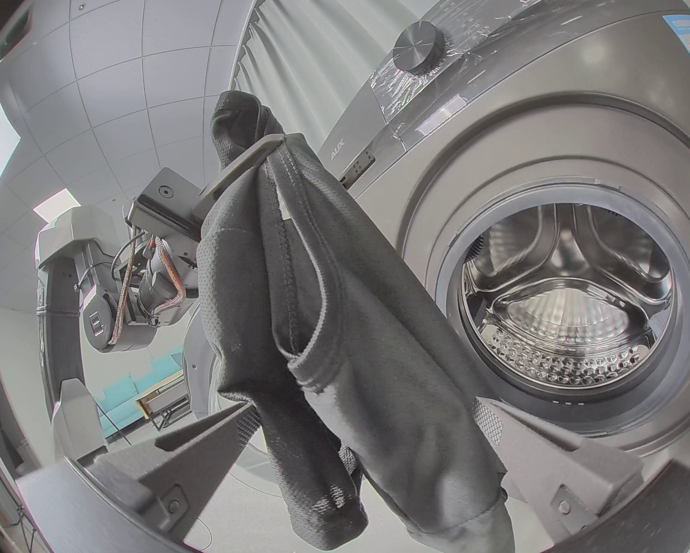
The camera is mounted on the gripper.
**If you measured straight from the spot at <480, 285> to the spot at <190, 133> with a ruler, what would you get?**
321.1 cm

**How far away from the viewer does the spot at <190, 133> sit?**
207.2 cm

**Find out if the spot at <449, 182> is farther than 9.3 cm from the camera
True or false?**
True

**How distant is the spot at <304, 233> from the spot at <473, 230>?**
19.1 cm

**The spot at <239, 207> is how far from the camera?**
10.3 cm

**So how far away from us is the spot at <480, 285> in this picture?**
51.1 cm

